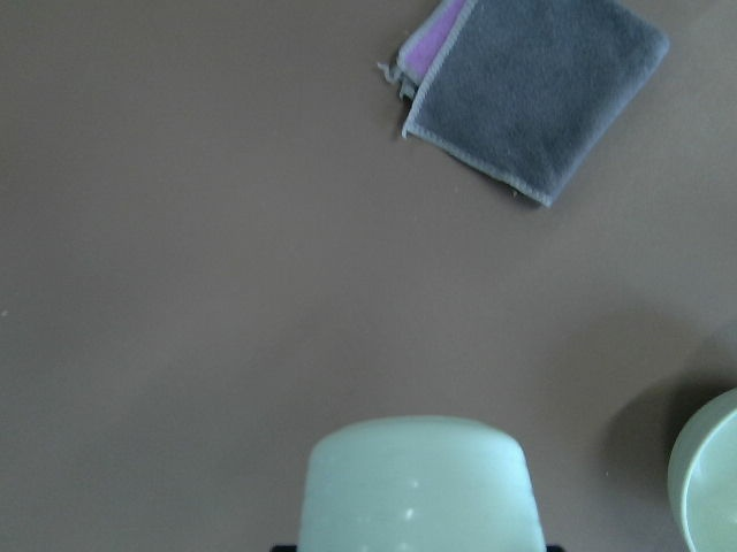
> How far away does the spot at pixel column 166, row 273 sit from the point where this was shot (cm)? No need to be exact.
Close to 35 cm.
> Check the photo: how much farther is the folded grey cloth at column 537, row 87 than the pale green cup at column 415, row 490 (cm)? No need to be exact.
Roughly 19 cm.
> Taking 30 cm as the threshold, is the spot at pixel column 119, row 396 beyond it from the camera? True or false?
true
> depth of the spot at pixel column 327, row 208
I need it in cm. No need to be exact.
35 cm or so.
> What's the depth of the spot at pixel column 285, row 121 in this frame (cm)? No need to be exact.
Maybe 34 cm.
